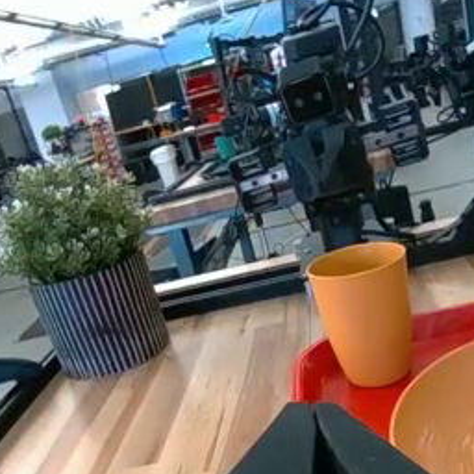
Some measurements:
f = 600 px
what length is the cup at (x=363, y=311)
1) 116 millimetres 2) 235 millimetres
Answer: 1) 116 millimetres
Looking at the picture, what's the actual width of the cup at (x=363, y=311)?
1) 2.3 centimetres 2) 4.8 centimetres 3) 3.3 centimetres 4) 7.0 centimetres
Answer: 4) 7.0 centimetres
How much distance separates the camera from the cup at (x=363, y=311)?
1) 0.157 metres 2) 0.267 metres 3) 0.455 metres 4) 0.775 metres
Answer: 3) 0.455 metres
